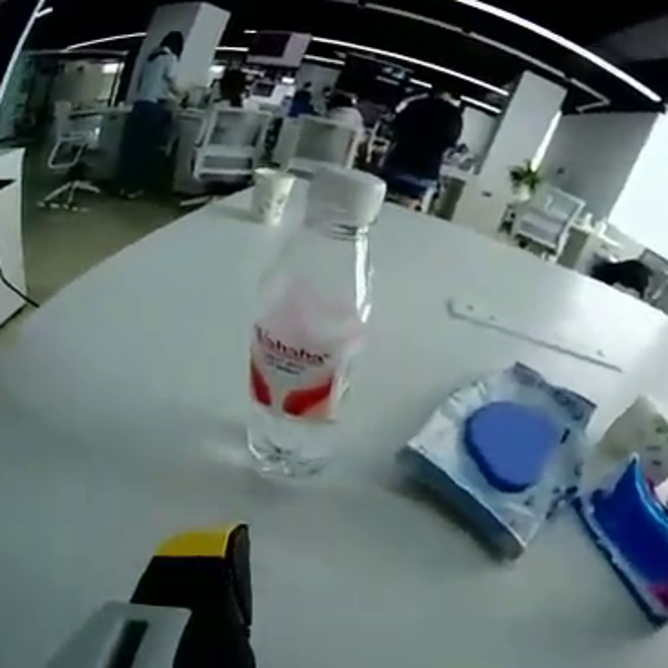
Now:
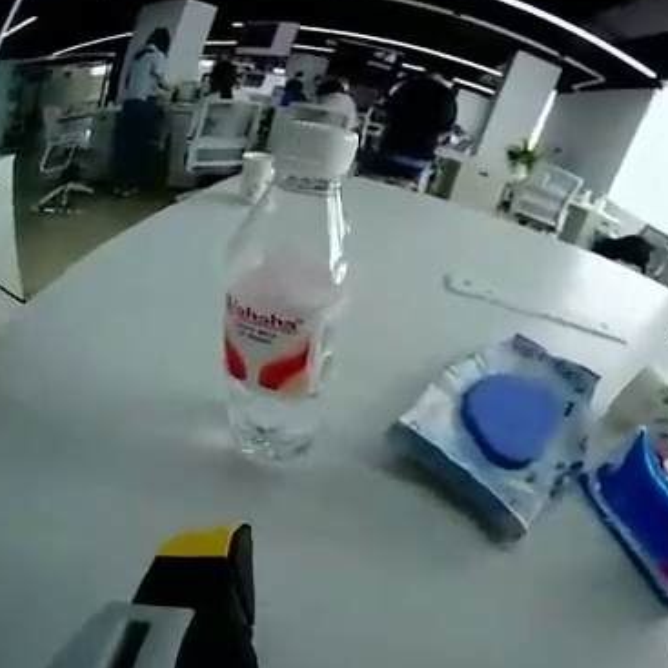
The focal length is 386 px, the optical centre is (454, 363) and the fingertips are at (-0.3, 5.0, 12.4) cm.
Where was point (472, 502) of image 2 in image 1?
[474, 523]
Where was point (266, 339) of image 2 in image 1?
[294, 370]
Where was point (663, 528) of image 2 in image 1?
[654, 552]
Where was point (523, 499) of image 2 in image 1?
[521, 521]
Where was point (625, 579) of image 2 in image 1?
[615, 600]
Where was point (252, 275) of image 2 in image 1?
[281, 310]
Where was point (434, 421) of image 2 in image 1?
[439, 445]
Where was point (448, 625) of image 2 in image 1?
[450, 637]
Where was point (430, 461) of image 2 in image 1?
[437, 484]
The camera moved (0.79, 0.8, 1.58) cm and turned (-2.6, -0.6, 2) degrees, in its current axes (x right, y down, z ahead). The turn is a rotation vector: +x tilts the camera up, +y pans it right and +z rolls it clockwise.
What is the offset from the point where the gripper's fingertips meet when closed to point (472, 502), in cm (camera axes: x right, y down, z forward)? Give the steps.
In image 1: (474, 523)
Lens distortion: too large to triangulate
Depth ≈ 23.1 cm
Right of the camera ≈ 1.2 cm
Down from the camera ≈ 8.7 cm
Offset = (right, down, depth) − fingertips = (1.2, 8.7, 23.1) − (-0.3, 5.0, 12.4) = (1.5, 3.7, 10.7) cm
Would closing now pinch that exact spot? no
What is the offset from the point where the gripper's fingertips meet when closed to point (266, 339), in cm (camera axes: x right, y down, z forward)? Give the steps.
In image 1: (294, 370)
Lens distortion: too large to triangulate
Depth ≈ 14.5 cm
Right of the camera ≈ -7.7 cm
Down from the camera ≈ -1.0 cm
Offset = (right, down, depth) − fingertips = (-7.7, -1.0, 14.5) − (-0.3, 5.0, 12.4) = (-7.4, -6.0, 2.1) cm
Would closing now pinch that exact spot? no
